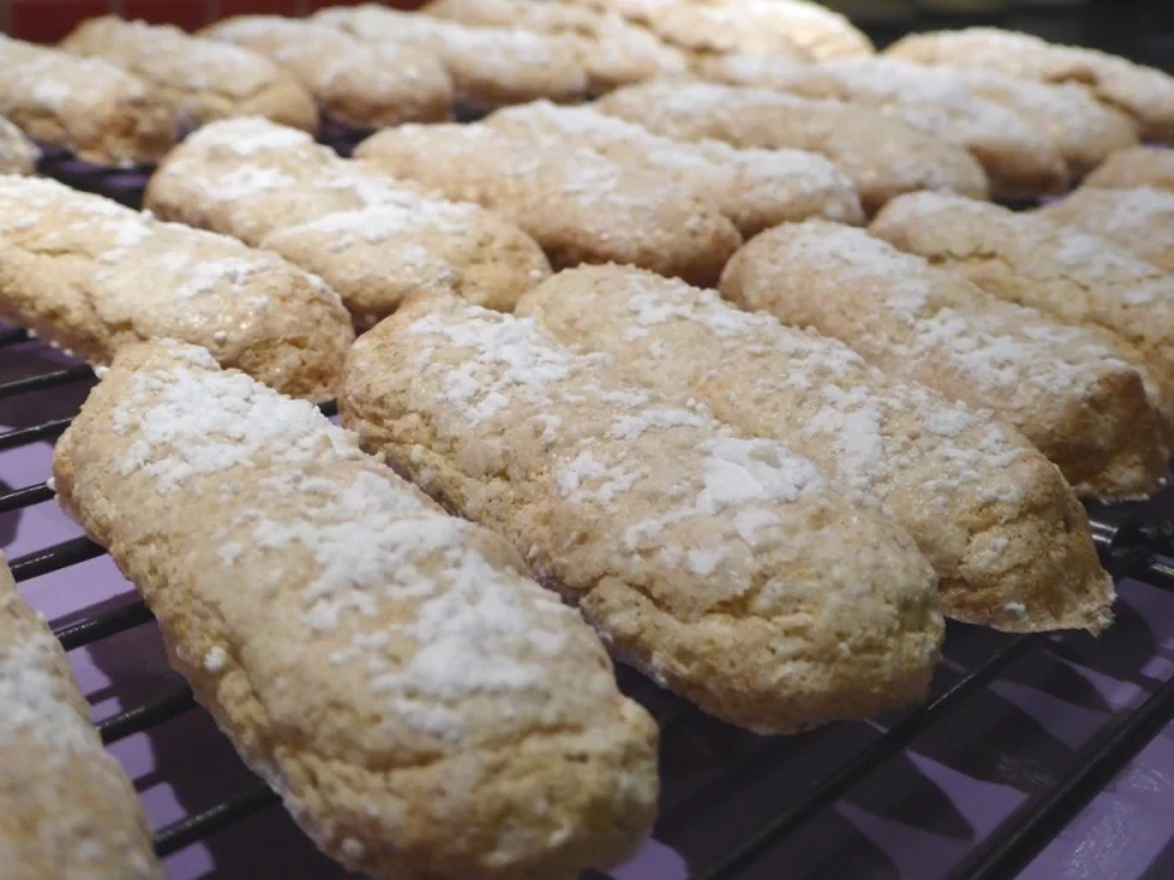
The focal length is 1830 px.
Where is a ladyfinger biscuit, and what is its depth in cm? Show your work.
Location: (654, 520)
Opposite edges: (362, 341), (924, 687)
Apparent size = sqrt((924 - 362)**2 + (687 - 341)**2) = 660 px
Physical size ~ 8.2 cm
Distance = focal length * physical size / apparent size = 1830 * 8.2 / 660 = 22.7 cm
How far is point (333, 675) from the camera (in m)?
0.20
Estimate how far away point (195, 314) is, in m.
0.27
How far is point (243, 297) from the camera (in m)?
0.28
